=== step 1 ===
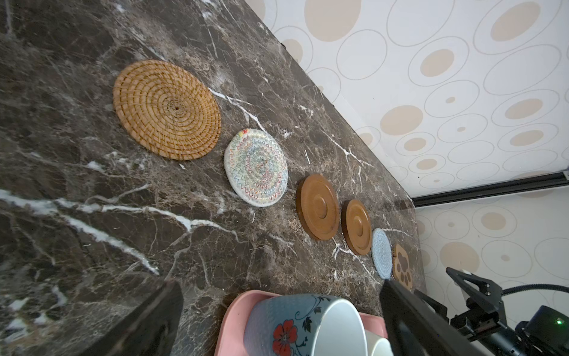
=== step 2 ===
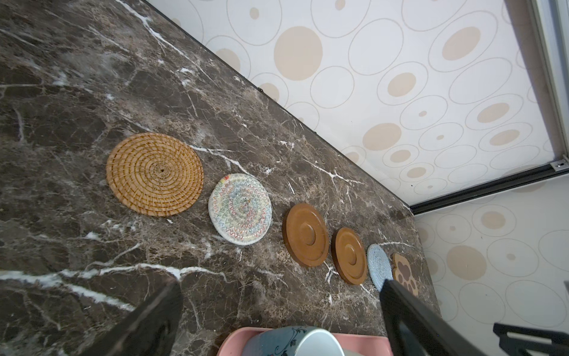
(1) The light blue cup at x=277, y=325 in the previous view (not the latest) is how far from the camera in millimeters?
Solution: 179 millimeters.
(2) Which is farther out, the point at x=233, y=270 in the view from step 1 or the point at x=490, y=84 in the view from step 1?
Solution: The point at x=490, y=84 in the view from step 1.
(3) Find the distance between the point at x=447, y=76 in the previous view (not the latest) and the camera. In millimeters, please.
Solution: 457 millimeters.
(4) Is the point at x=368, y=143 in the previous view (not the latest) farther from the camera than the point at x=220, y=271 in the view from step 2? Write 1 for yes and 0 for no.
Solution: 1
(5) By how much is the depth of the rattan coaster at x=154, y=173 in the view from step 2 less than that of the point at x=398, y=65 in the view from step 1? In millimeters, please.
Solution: 208 millimeters.
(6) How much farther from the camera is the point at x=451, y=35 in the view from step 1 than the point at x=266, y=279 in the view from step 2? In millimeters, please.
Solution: 96 millimeters.
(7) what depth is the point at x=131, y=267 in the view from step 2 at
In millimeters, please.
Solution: 205 millimeters.
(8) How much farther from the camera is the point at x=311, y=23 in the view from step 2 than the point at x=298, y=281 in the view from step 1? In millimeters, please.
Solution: 100 millimeters.
